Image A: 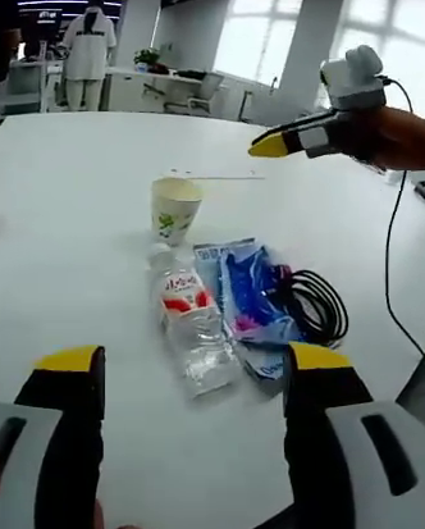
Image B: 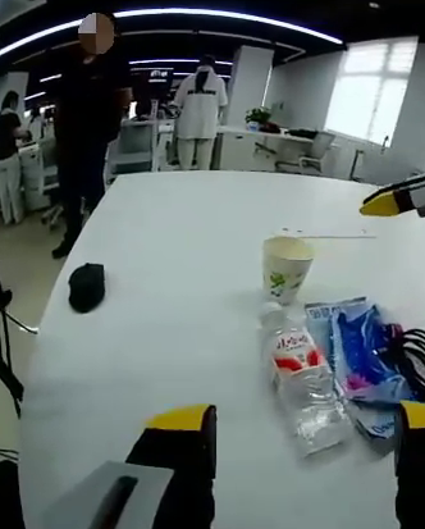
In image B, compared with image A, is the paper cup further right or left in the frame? Right
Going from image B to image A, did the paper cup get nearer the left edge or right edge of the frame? Left edge
